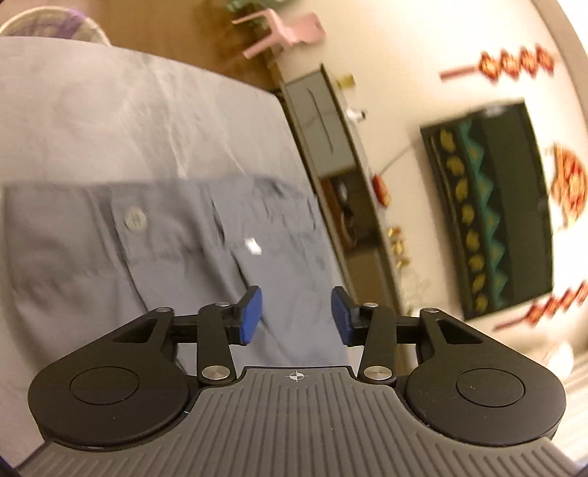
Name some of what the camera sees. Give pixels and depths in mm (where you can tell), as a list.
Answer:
- dark framed panel [493,205]: 1489 mm
- low cabinet [330,146]: 1560 mm
- pink plastic chair [283,31]: 1593 mm
- pale grey sheet [110,121]: 208 mm
- grey garment [176,241]

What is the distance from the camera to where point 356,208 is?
178.2cm

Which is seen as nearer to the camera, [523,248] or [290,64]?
[523,248]

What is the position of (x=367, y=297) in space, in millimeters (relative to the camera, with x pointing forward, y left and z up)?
(1699, -430, -415)

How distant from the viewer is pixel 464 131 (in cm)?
145.2

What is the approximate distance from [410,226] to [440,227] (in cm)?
22.0

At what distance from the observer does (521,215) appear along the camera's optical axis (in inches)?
55.87

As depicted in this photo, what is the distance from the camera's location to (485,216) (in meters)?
1.53

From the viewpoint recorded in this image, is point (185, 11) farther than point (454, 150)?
No

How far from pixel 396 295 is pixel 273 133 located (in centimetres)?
144.0

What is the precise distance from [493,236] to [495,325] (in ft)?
2.75

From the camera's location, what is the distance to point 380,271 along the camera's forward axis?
1640 mm

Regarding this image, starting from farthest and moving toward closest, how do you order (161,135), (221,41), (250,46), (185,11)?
(250,46), (221,41), (185,11), (161,135)

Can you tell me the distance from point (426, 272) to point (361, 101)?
133.4 cm

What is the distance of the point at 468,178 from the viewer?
1.52m

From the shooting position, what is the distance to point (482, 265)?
5.300 feet

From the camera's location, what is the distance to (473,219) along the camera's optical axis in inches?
61.87

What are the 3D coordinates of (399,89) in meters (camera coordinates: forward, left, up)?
(1.624, -0.679, 0.987)
